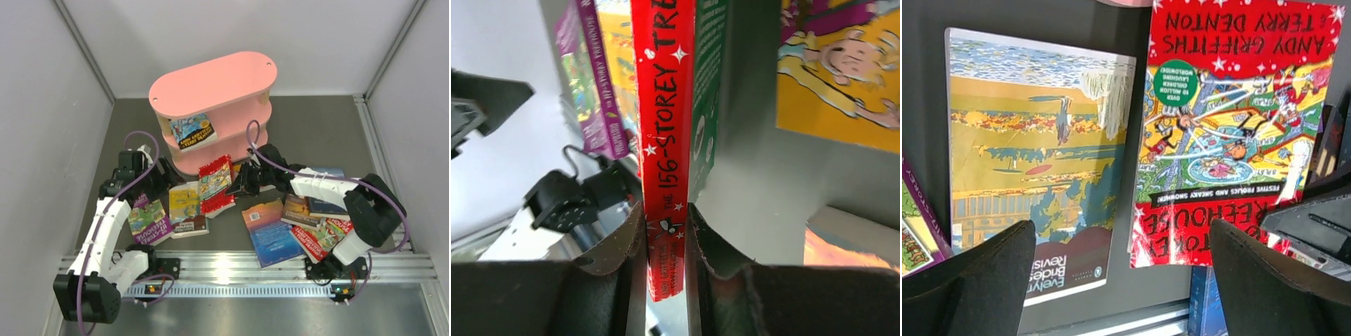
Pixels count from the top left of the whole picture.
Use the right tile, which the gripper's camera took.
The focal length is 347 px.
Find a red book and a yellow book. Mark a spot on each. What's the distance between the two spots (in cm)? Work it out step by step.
Red book: at (1229, 123), depth: about 24.9 cm
Yellow book: at (1039, 158), depth: about 23.8 cm
Offset in the image plane: about 13.7 cm
Depth offset = 24.9 - 23.8 = 1.1 cm
Straight-line distance = sqrt(offset in the image plane^2 + depth offset^2) = sqrt(13.7^2 + 1.1^2) = 13.7 cm
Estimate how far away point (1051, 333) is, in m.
0.334
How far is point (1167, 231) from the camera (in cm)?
26.3
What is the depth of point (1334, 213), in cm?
25.9
